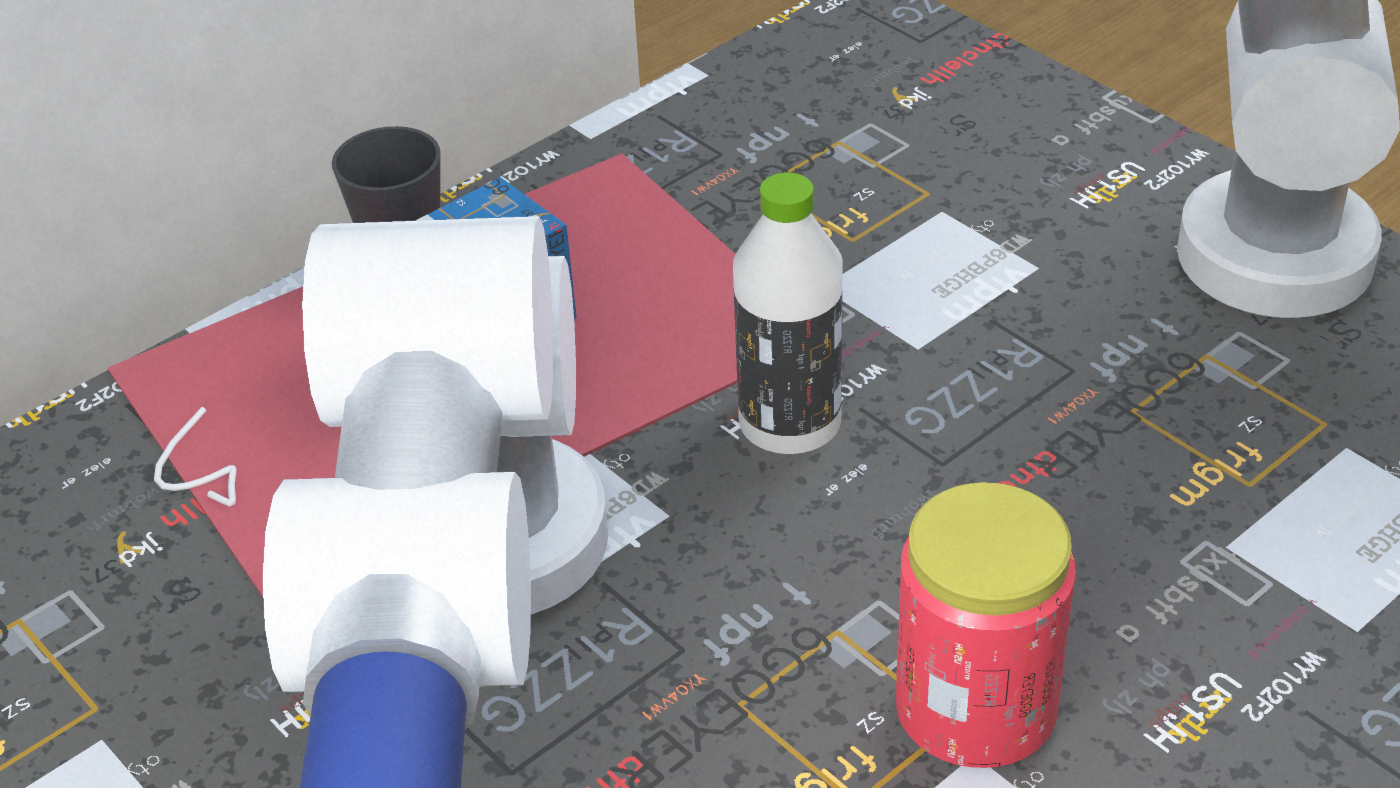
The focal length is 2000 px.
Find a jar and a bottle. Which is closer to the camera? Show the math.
Jar: pixel (983, 624), depth ≈ 96.3 cm
Bottle: pixel (788, 323), depth ≈ 115.1 cm
Comparison: 96.3 < 115.1
Closer: jar
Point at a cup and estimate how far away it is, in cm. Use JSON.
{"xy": [388, 168], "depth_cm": 136.6}
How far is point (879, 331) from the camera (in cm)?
130.3
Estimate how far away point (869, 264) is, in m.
1.354
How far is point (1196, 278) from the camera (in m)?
1.315
